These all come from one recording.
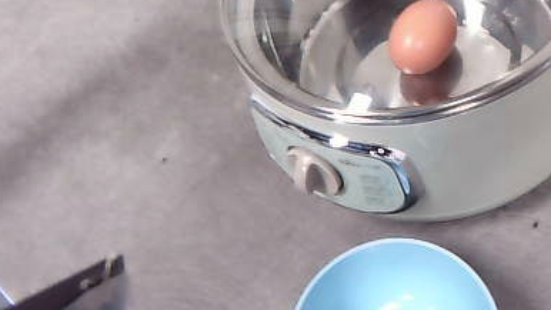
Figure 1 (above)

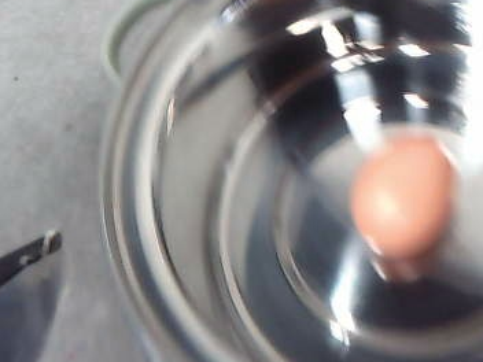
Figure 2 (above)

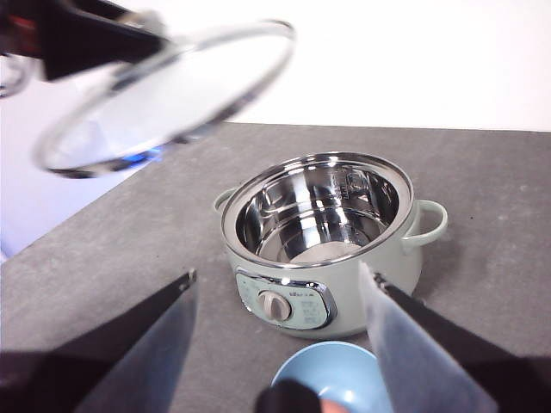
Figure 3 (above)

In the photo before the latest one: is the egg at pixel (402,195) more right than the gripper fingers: yes
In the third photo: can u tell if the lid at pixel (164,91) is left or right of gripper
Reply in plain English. To bring the tool in line with the lid at pixel (164,91), nudge it left.
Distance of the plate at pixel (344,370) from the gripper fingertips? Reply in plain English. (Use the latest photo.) From the end effector fingertips to the plate at pixel (344,370) it is 31.6cm.
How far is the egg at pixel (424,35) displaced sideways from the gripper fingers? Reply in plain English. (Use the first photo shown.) To be in line with the egg at pixel (424,35), the fingertips should slide 4.6cm right.
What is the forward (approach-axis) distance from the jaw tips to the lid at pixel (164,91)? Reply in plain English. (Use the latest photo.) Projected onto the approach axis, the distance from the fingertips to the lid at pixel (164,91) comes to 19.0cm.
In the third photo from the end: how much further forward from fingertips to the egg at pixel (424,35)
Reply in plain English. Counting only the direction the gripper points, the egg at pixel (424,35) is ahead of the jaw tips by 31.1cm.
